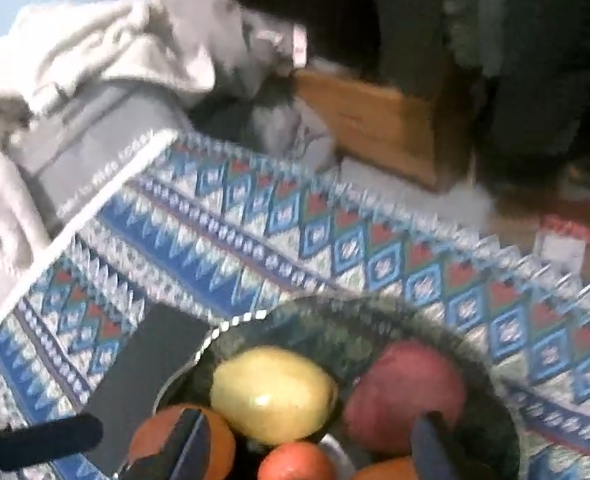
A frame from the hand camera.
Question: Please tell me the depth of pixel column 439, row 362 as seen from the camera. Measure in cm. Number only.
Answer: 22.8

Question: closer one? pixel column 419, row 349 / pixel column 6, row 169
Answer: pixel column 419, row 349

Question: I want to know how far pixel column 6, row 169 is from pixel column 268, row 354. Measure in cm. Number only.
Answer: 37.2

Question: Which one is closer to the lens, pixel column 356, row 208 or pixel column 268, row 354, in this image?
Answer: pixel column 268, row 354

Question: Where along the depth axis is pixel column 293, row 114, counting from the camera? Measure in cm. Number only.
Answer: 88.3

